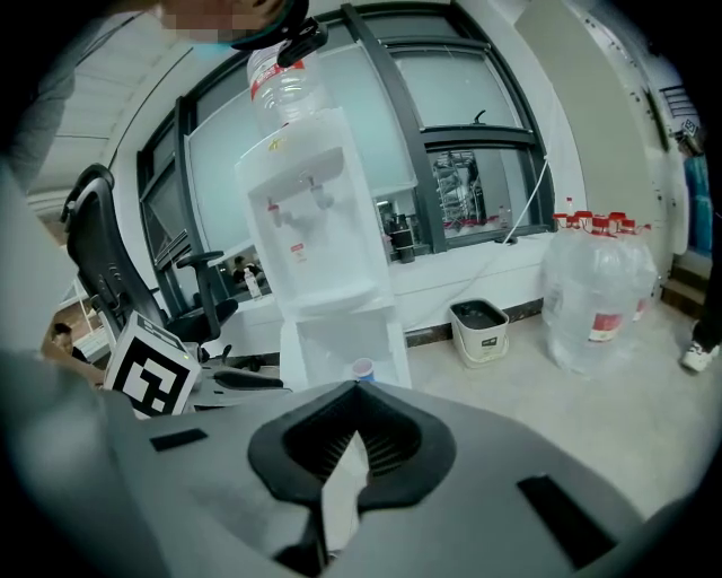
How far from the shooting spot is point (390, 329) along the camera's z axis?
426 millimetres

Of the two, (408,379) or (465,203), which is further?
(465,203)

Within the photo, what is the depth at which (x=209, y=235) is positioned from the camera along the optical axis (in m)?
1.021

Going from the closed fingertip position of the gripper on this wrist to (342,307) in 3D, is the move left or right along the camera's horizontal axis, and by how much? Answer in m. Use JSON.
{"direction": "left", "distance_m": 0.035}

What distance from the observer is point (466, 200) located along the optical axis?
104.2cm

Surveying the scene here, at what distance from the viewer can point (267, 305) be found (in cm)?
78.9

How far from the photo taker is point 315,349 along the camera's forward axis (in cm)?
52.1

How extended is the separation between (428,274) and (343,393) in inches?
26.23

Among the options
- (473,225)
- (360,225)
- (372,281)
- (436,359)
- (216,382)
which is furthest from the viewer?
(473,225)

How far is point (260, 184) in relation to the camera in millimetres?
304

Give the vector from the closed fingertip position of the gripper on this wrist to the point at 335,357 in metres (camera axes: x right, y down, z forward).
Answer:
(-0.085, 0.170, 0.474)

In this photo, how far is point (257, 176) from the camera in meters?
0.298

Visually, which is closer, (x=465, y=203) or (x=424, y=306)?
(x=424, y=306)

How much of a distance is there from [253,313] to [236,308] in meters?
0.091

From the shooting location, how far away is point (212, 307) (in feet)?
1.769

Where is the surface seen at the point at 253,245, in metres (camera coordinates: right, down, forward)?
(-0.775, -0.351, 1.076)

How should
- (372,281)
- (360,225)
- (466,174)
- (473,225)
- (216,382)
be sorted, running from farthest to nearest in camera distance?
(473,225)
(466,174)
(372,281)
(360,225)
(216,382)

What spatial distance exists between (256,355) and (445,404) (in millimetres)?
1126

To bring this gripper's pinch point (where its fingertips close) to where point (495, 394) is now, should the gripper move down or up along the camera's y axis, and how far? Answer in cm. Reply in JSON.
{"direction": "down", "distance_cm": 27.4}

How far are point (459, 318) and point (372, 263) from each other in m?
0.548

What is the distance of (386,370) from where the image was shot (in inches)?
22.92

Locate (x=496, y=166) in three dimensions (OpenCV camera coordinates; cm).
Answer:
(102.0, -96.5, 89.7)

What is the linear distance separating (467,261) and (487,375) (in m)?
0.464

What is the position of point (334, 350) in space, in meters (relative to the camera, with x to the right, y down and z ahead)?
(-0.094, 0.196, 0.574)

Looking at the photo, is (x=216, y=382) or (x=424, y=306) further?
(x=424, y=306)

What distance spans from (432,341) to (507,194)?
1.287m

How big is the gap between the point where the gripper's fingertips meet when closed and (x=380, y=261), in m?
0.261
